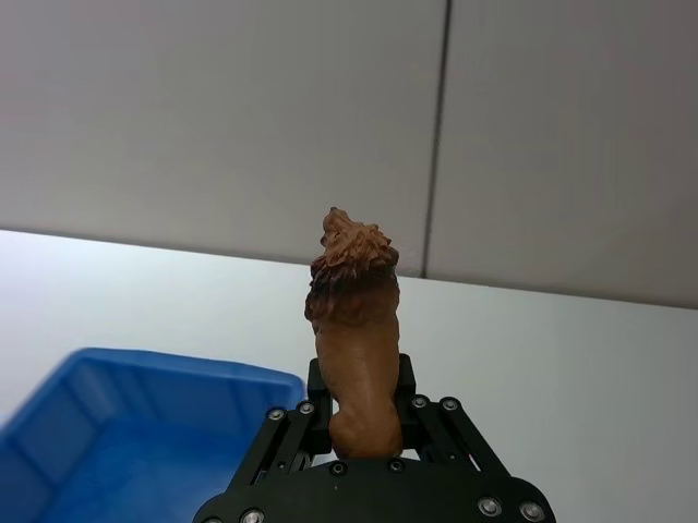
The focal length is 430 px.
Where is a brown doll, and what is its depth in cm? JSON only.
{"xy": [354, 326], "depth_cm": 15.1}
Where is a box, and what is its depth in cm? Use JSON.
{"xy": [142, 436], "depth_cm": 32.8}
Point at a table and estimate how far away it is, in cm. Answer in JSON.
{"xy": [566, 349], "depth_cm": 39.6}
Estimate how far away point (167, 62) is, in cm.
42.2
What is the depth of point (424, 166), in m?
0.422
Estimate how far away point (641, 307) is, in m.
0.437
